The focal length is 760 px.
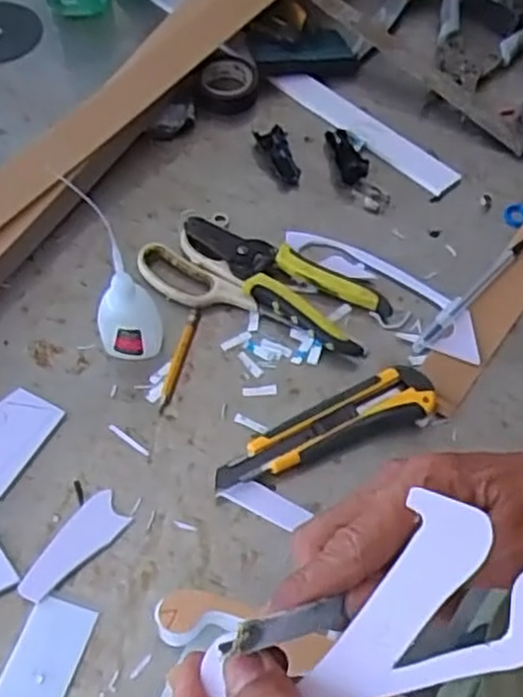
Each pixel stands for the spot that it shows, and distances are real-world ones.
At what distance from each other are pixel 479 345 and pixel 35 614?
1.197 ft

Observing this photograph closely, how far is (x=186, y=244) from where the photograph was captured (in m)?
0.609

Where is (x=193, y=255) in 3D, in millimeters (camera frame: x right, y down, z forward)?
(-53, -73, 606)

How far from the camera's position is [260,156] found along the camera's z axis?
2.218 feet

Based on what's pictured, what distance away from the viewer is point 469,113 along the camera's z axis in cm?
70.7

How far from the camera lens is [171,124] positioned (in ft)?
2.262

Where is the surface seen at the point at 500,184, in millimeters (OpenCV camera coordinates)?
(210, -143, 674)

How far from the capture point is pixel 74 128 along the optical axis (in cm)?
63.3

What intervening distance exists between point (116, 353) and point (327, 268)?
176 mm

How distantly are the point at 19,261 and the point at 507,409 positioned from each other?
389mm

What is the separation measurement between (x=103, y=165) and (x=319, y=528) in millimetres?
428

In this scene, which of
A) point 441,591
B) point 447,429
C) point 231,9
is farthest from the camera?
point 231,9

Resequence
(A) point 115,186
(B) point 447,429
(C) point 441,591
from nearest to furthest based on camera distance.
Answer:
(C) point 441,591 < (B) point 447,429 < (A) point 115,186

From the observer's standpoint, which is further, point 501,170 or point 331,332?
point 501,170

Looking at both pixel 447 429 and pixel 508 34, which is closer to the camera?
pixel 447 429

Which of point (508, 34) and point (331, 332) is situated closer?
point (331, 332)

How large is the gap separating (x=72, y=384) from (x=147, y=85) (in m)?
0.290

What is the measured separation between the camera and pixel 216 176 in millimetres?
667

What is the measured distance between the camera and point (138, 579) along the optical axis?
48.3 centimetres

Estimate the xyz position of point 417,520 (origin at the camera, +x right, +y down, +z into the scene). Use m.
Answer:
(0.059, 0.065, 0.286)

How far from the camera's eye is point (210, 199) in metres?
0.654

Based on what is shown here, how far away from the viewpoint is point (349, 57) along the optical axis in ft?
2.474

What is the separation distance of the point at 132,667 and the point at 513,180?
0.503 meters
